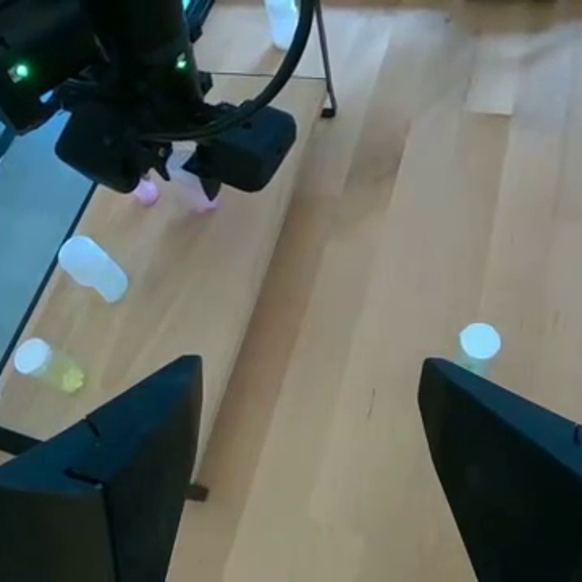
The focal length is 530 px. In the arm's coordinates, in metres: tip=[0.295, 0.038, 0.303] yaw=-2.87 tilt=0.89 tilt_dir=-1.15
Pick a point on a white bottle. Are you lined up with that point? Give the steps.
White bottle: at (86, 261)
Going straight down, the gripper lands at: (360, 537)
Offset right in the picture: about -0.193 m
Offset up in the picture: about 0.191 m
Picture right, in the arm's axes = (cos(yaw), sin(yaw)) = (cos(-2.87), sin(-2.87)) = (-0.963, -0.268)
Picture up, in the arm's axes = (-sin(yaw), cos(yaw)) = (0.268, -0.963)
Move = offset right * picture right + offset up * picture up = -0.193 * (-0.963, -0.268) + 0.191 * (0.268, -0.963) = (0.237, -0.132) m
New position = tip + move = (0.295, 0.038) + (0.237, -0.132) = (0.532, -0.094) m
Length of the move = sqrt(0.237^2 + (-0.132)^2) = 0.271 m
Lined up (within 0.02 m)? 0.271 >= 0.02, so no
